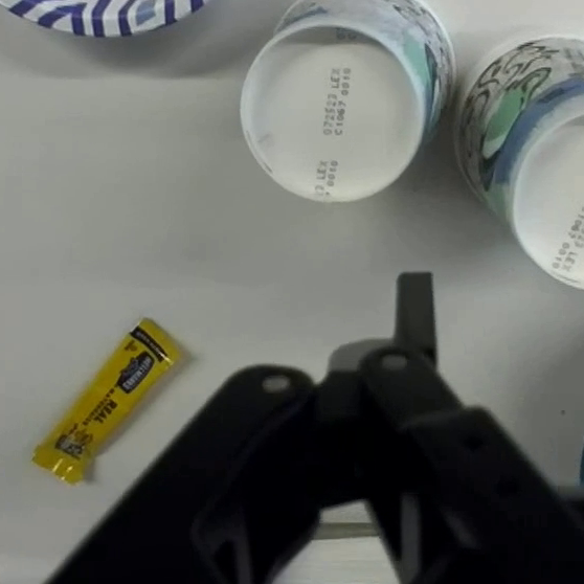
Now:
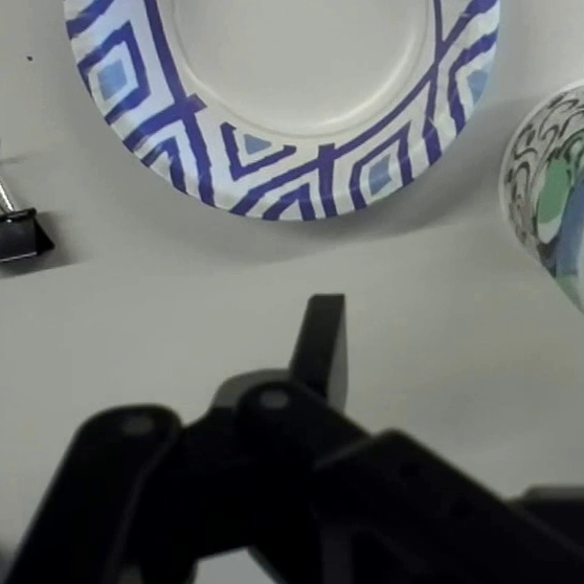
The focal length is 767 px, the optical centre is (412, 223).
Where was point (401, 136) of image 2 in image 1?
out of view
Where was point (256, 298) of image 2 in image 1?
[38, 105]
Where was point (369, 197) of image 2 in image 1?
[134, 26]
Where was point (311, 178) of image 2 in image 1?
[90, 0]
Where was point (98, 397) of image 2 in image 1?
out of view
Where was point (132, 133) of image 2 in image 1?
out of view
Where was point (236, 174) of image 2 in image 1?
out of view
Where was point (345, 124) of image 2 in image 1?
out of view
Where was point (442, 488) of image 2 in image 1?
on the gripper
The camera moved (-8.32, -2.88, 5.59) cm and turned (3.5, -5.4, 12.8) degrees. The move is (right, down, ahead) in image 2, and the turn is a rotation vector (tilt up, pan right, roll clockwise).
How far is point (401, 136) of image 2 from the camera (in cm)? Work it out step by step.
Match in image 1: out of view, so can't triangulate
Depth: about 28.3 cm
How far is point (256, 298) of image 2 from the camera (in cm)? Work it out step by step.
Match in image 1: (38, 105)
Lens distortion: small
Corrected for the turn = (38, 105) rotated by (-3.5, 5.4, -12.8) degrees = (114, 230)
Disparity in x = 114 - 256 = -142 px
Pixels from centre = 114 - 412 = -298 px
Depth = (focal length * move right - pixels from centre * move ahead) / disparity = (767 * (-8.32) - (-298) * 5.59) / (-142) = (-6381.44 - (-1665.82)) / (-142) = -4715.62 / (-142) = 33.2 cm
